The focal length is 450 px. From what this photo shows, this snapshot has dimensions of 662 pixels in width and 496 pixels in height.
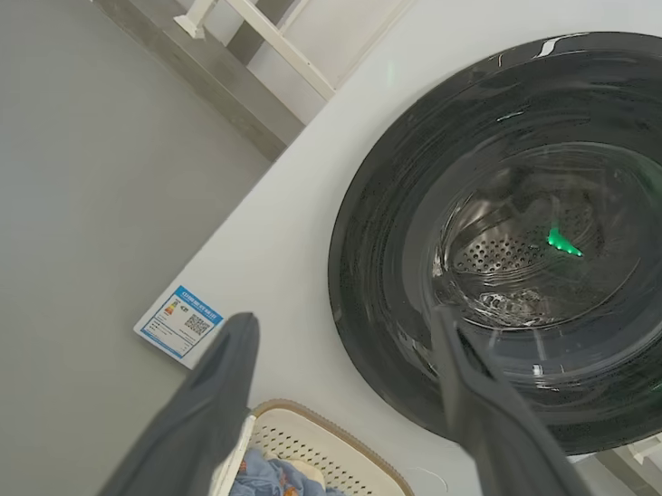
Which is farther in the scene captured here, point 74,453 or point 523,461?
point 74,453

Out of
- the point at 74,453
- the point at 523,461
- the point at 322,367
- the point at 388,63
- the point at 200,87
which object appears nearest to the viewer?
the point at 523,461

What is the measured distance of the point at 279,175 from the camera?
44.2 cm

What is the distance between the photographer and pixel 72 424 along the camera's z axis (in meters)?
0.48

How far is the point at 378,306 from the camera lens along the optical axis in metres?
0.47

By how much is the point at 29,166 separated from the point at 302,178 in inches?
17.20

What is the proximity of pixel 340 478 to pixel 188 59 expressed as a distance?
0.81 m

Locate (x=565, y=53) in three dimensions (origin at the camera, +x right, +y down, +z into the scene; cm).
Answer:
(17.4, -14.4, 32.3)

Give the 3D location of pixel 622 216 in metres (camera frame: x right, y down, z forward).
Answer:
(0.294, -0.032, 0.440)

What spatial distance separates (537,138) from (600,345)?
0.28m

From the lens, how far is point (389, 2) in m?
0.90

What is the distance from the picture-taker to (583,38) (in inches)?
12.67

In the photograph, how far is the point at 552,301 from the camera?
518 millimetres

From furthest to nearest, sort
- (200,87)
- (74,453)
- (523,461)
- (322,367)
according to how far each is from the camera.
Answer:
(200,87) → (322,367) → (74,453) → (523,461)

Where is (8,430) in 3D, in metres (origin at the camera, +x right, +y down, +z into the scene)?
(-0.302, 0.172, 0.434)

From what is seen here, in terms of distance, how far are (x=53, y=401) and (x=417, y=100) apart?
466mm

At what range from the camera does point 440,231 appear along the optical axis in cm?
45.9

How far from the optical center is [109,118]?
806 mm

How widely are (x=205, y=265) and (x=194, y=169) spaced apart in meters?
0.40

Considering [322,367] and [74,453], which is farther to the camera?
[322,367]

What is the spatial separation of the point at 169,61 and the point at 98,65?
136mm

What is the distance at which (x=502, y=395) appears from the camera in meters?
0.08

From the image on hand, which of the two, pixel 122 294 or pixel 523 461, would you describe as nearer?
pixel 523 461
